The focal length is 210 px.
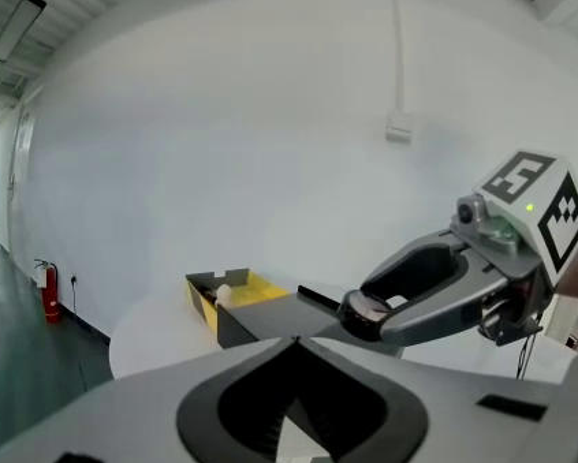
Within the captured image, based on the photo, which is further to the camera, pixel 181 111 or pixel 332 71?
pixel 181 111

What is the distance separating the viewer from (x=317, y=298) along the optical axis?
16.42 inches

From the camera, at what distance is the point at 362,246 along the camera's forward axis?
2.235 ft

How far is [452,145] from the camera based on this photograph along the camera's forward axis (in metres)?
0.592

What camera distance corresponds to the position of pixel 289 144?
704mm

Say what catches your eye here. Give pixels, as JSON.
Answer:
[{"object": "fire extinguisher", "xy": [52, 290]}]

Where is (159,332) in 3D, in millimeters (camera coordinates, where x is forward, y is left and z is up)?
(325, 244, -187)

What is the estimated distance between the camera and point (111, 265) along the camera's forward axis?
0.919m

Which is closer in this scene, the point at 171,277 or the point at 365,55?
the point at 365,55

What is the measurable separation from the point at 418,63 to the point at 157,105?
1132mm

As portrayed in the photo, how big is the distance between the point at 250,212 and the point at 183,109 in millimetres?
560

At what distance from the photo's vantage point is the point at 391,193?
2.135 feet

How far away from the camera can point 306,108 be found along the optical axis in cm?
68.2

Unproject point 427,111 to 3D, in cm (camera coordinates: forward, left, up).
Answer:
(60.0, -49.3, 43.9)

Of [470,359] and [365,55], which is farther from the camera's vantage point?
[365,55]

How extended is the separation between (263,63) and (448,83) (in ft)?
2.395

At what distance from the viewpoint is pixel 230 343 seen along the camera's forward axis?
29.5 cm

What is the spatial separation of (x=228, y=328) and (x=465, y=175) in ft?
2.822
